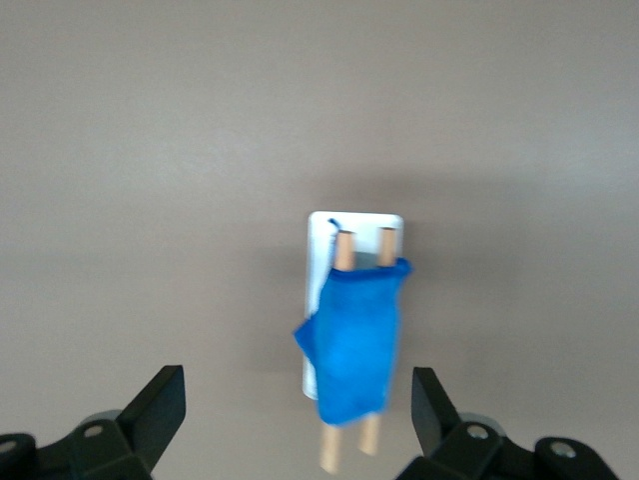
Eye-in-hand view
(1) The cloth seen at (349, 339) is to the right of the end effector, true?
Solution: Yes
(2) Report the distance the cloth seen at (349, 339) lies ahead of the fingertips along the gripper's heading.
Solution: The forward offset of the cloth seen at (349, 339) from the gripper's fingertips along the gripper's pointing direction is 0.190 metres.
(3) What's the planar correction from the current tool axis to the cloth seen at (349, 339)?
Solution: To center the cloth seen at (349, 339) on the tool axis, the gripper moves 0.035 metres right and 0.042 metres down.
